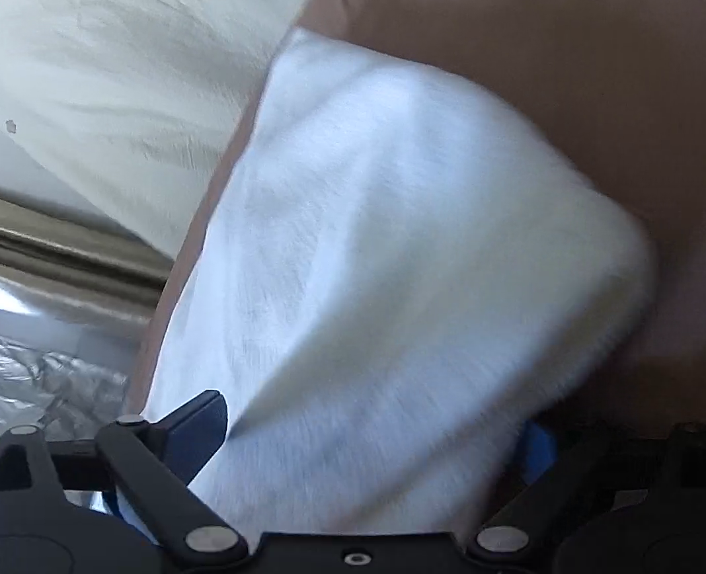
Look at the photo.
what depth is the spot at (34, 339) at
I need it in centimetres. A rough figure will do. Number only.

120

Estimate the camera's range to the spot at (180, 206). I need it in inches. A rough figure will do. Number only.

41

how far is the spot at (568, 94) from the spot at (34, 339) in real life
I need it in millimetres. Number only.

1460

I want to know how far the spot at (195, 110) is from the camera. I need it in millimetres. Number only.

868

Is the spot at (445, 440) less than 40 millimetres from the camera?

No

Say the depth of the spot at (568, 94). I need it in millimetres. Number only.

133

